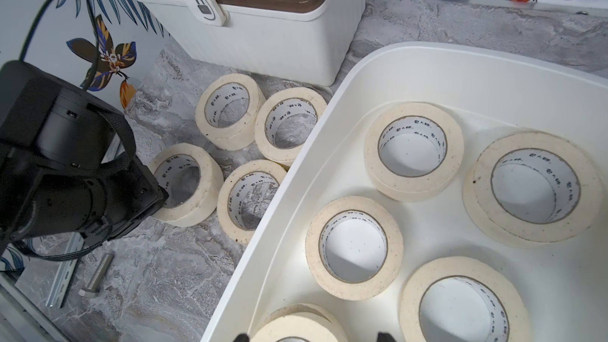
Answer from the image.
The top roll @ [414, 140]: how wide? In cm, please. 11.8
what depth is the top roll @ [414, 140] at
In cm, please. 36.3
